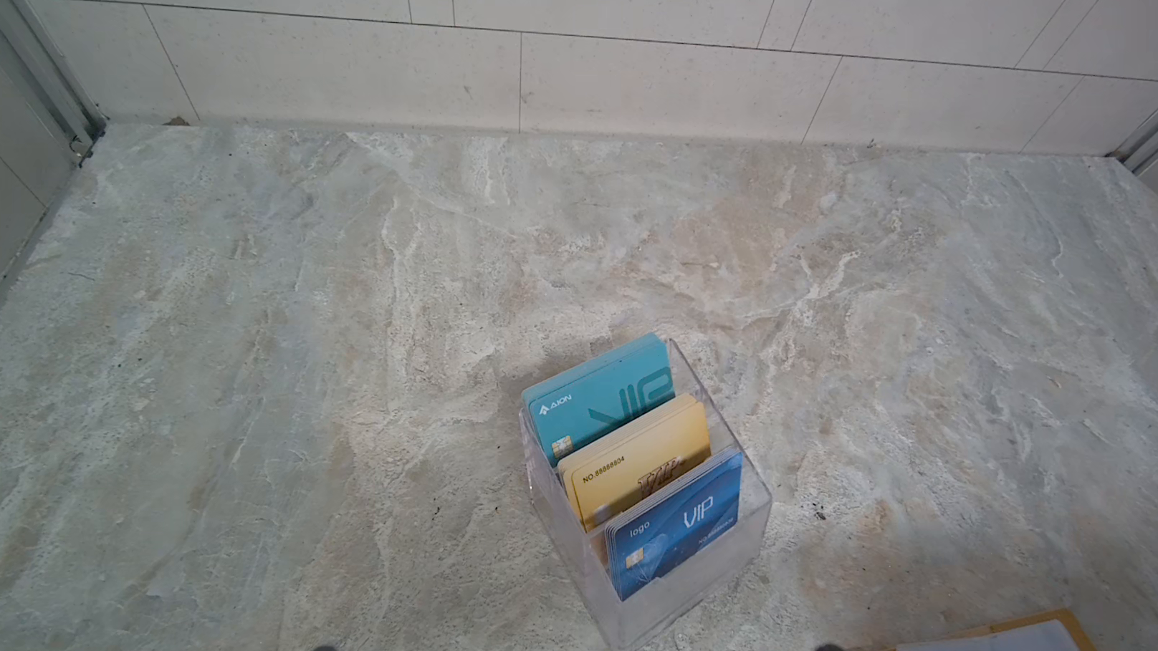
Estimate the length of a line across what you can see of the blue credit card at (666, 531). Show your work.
Real size: about 9.0 cm
Opposite edges: (610, 572), (741, 478)
Apparent size = sqrt((741 - 610)^2 + (572 - 478)^2) = 161 px
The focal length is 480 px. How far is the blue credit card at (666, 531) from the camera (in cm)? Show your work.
Distance from the camera = focal length * real size / apparent size = 480 * 9.0 / 161 = 26.8 cm
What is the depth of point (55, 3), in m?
0.389
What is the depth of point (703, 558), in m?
0.262
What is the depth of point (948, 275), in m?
0.453
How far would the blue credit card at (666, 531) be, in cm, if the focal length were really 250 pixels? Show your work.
Distance from the camera = focal length * real size / apparent size = 250 * 9.0 / 161 = 14.0 cm
